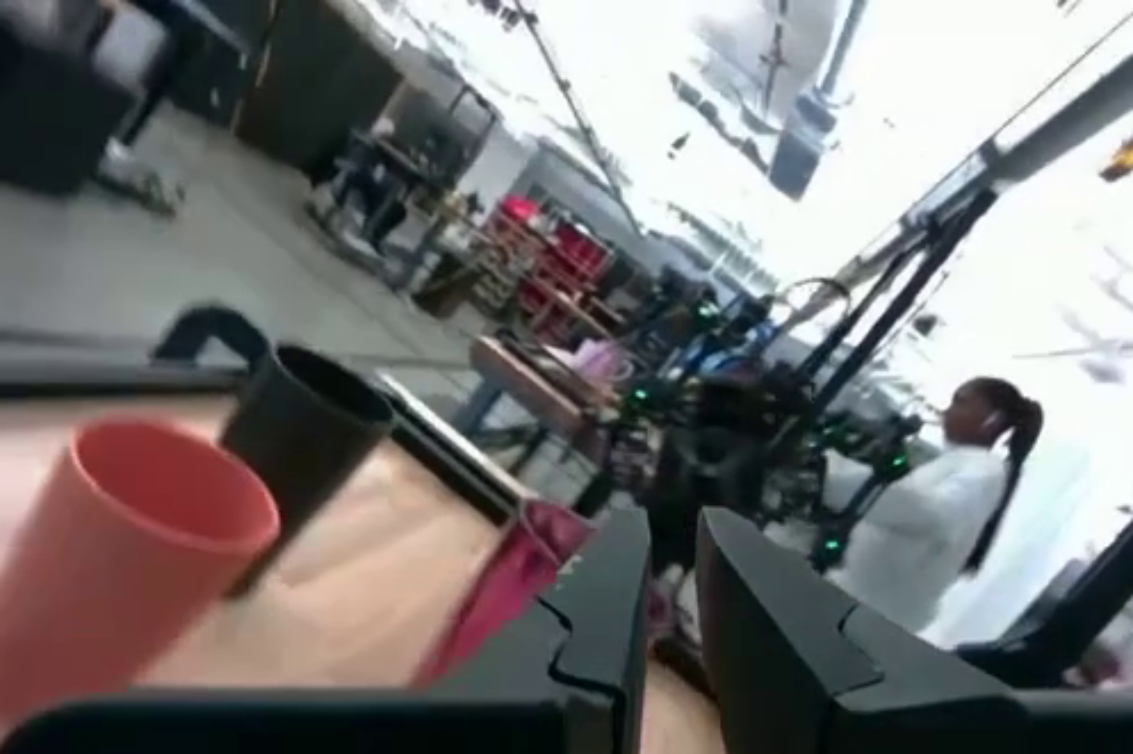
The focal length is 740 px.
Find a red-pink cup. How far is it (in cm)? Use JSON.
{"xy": [502, 586], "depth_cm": 31.9}
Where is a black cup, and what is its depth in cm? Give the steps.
Location: (304, 433)
Endpoints: (226, 426), (320, 508)
Apparent span = sqrt((320 - 226)**2 + (508 - 426)**2) = 125 px
Physical span ~ 6.4 cm
Depth = focal length * physical span / apparent span = 740 * 6.4 / 125 = 37.9 cm
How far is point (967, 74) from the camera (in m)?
3.409
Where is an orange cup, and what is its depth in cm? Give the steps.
Location: (110, 566)
Endpoints: (33, 511), (173, 641)
Apparent span = sqrt((173 - 33)**2 + (641 - 511)**2) = 191 px
Physical span ~ 6.6 cm
Depth = focal length * physical span / apparent span = 740 * 6.6 / 191 = 25.6 cm
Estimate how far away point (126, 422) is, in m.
0.287
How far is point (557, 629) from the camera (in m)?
0.068
